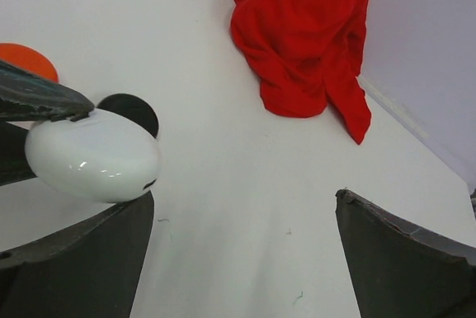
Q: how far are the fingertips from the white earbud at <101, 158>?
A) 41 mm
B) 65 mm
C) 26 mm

B)

